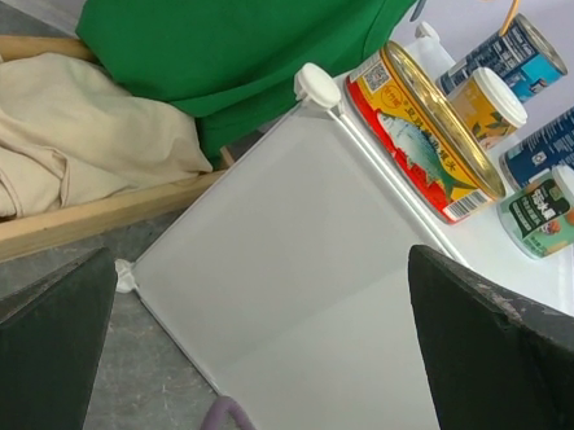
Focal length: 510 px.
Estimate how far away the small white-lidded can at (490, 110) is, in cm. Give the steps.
Physical span ~ 6.2 cm
Edge pixels: (466, 80), (509, 134)
Span in pixels = sqrt((509 - 466)**2 + (134 - 80)**2) = 69 px
Depth = focal length * physical span / span in pixels = 510 * 6.2 / 69 = 45.8 cm
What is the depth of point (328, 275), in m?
0.410
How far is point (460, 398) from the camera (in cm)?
10.5
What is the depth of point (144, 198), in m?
0.556
